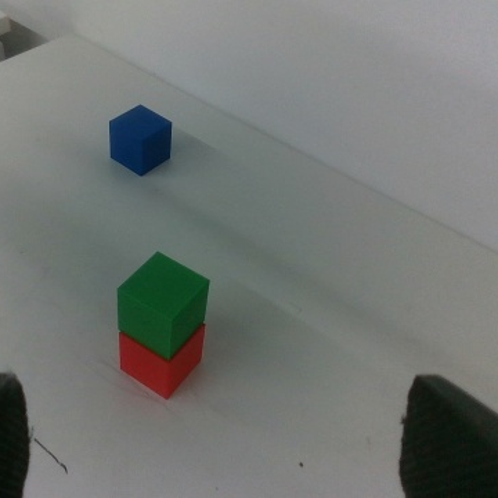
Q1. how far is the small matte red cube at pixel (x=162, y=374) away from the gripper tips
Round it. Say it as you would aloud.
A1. Thirty-eight centimetres.

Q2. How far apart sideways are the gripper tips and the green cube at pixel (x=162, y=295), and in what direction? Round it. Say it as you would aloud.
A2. Left by two centimetres.

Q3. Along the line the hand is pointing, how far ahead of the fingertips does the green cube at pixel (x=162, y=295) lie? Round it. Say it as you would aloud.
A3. Thirty-two centimetres.

